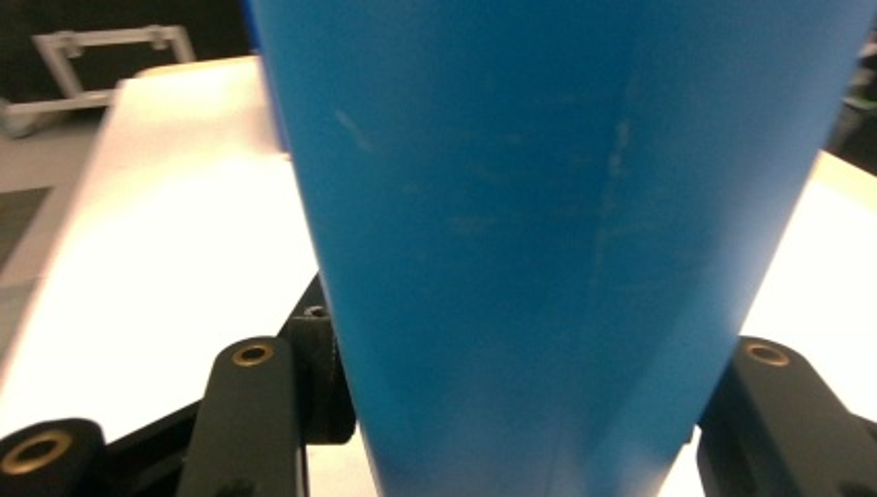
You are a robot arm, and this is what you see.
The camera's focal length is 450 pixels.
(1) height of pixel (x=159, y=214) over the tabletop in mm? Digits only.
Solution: 0
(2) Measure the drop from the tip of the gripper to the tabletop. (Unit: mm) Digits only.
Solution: 97
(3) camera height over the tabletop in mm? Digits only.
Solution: 178
